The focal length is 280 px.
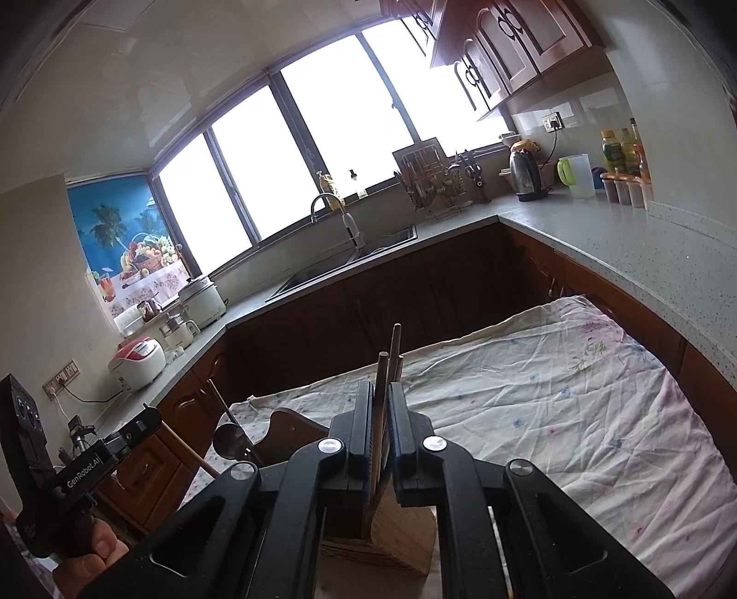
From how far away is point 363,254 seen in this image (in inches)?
54.04

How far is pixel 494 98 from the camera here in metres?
0.95

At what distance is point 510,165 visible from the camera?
3.311 ft

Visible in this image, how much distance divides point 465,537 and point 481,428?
0.30m

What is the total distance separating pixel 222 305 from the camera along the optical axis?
1.70 meters

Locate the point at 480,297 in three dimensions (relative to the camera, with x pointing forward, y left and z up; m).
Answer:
(1.167, -0.456, 0.079)

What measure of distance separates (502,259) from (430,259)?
11.97 inches

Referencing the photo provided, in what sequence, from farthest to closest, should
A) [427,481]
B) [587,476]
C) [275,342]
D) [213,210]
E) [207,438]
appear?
[213,210], [275,342], [207,438], [587,476], [427,481]

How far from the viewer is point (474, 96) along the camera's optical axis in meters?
1.13

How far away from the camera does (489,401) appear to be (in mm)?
343

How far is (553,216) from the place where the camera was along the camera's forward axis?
0.72 meters

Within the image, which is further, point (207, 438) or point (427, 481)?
point (207, 438)

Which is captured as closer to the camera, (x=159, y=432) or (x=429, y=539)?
(x=429, y=539)

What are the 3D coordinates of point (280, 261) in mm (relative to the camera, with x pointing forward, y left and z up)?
(1818, 631, 365)

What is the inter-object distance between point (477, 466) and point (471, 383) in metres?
0.34

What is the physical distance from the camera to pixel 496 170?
52.21 inches

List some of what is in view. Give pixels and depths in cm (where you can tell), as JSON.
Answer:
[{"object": "metal spoon", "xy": [231, 443], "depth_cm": 21.5}, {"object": "wooden stick", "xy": [381, 373]}]

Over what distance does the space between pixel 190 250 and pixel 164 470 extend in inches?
73.16
